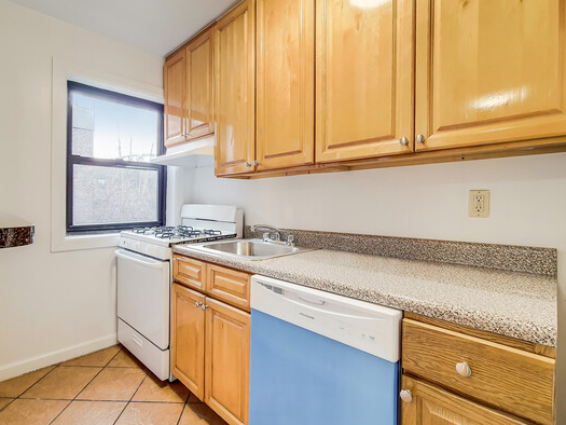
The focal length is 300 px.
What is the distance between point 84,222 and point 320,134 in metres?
1.97

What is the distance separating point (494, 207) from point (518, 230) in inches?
4.7

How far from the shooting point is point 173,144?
2.44 meters

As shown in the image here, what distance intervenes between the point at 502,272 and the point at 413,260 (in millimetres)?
333

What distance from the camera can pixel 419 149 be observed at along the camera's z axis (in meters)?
1.19

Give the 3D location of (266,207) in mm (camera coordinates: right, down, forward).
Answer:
(-125, -36, 2157)

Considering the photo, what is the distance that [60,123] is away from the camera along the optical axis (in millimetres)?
1985

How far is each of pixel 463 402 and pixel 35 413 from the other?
204 centimetres

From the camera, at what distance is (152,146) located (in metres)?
2.67

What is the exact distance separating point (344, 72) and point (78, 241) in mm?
2104

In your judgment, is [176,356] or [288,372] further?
[176,356]

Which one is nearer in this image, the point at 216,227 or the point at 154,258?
the point at 154,258

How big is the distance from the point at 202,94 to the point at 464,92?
1648 mm

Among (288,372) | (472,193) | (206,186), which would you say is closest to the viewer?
(288,372)

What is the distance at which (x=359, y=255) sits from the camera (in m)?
1.61

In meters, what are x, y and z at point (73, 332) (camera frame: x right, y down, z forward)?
(-1.54, 0.88, 2.09)

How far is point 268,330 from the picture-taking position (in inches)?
48.8

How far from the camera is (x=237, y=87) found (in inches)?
72.3

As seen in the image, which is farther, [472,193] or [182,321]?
[182,321]

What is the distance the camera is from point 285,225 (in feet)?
6.74

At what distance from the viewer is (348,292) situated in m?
1.02

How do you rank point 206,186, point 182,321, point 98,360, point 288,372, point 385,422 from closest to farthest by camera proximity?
point 385,422 < point 288,372 < point 182,321 < point 98,360 < point 206,186

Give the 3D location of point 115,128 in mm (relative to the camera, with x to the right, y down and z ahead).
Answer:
(-1429, -712, 2441)
